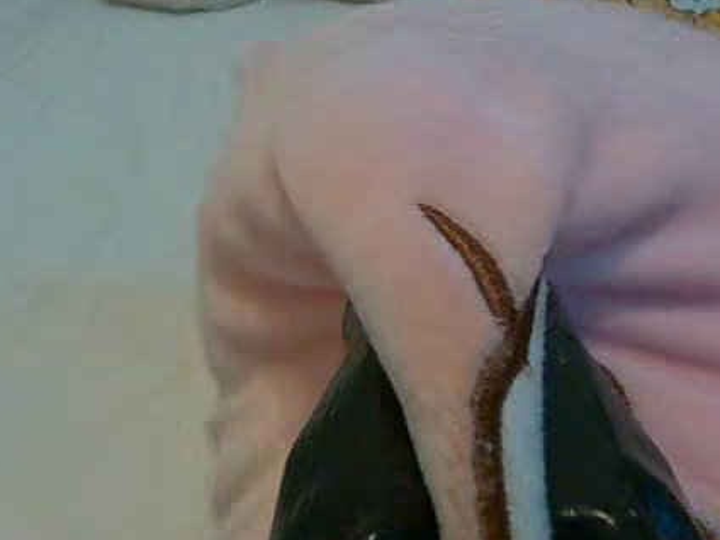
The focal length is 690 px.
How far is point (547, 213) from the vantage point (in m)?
0.076

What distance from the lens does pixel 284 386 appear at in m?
0.136

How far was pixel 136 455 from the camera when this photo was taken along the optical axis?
340mm

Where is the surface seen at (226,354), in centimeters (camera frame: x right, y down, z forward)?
(-2.7, 1.7, 14.4)

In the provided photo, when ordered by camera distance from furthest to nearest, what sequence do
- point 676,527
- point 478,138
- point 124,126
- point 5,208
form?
point 124,126 > point 5,208 > point 478,138 > point 676,527

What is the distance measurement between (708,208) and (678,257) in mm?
12

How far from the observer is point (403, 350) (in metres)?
0.063

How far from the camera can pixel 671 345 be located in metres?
0.096

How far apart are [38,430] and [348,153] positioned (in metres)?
0.327

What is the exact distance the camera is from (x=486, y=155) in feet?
0.263

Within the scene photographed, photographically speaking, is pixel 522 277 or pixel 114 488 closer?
pixel 522 277

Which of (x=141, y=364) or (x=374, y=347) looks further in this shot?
(x=141, y=364)

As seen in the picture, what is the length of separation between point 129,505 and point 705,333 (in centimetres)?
28.5

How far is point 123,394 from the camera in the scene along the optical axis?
372 mm

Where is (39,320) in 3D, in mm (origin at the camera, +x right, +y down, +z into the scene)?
(-189, 29, 421)

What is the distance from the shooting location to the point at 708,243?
0.100m

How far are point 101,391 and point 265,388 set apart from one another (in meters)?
0.267

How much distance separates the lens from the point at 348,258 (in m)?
0.071

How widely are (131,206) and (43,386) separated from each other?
19.0 centimetres

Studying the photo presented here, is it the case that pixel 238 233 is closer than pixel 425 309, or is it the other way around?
pixel 425 309

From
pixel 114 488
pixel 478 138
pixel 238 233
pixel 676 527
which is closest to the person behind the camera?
pixel 676 527

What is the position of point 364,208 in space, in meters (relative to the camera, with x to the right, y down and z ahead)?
(0.001, -0.007, 0.074)

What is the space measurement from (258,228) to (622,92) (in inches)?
2.54
